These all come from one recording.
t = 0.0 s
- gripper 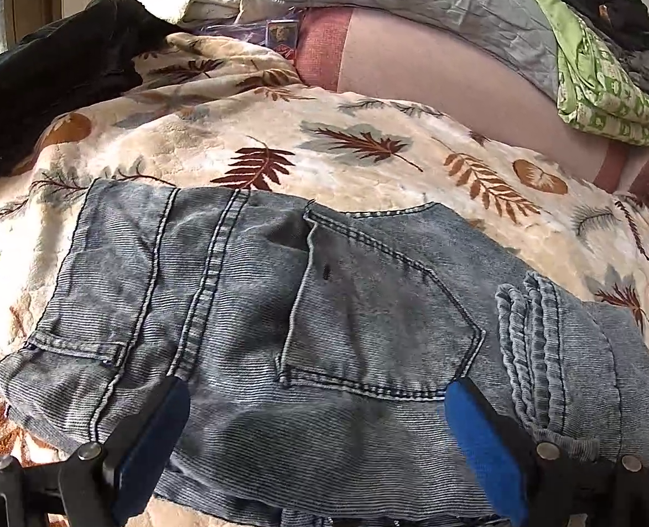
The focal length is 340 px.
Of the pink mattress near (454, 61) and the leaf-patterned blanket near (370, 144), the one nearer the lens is the leaf-patterned blanket.
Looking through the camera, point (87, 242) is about 17.3 cm away.
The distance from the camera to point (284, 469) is 11.1 cm.
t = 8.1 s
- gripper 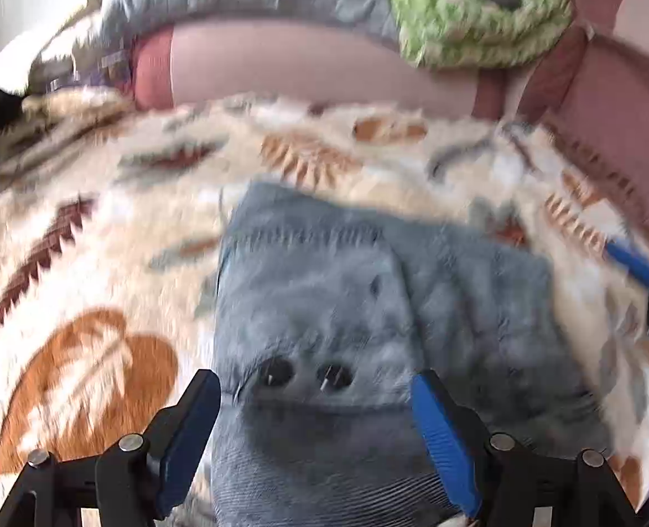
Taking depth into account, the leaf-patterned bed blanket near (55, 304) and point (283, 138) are 33.7 cm apart.
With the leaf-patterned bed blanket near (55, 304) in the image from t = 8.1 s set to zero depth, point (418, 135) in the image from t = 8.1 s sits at 29.4 cm.
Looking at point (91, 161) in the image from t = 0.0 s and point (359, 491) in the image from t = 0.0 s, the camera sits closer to point (359, 491) in the image from t = 0.0 s.
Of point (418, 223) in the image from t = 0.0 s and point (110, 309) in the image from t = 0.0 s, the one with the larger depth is point (418, 223) in the image from t = 0.0 s.
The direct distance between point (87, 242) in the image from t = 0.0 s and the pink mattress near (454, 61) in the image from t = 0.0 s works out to 65.8 cm.
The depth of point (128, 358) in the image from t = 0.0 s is 13.6 cm.
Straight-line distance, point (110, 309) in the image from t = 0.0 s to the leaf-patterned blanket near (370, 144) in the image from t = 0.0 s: 35.3 cm.
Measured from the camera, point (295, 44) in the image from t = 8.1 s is 54.3 cm away.
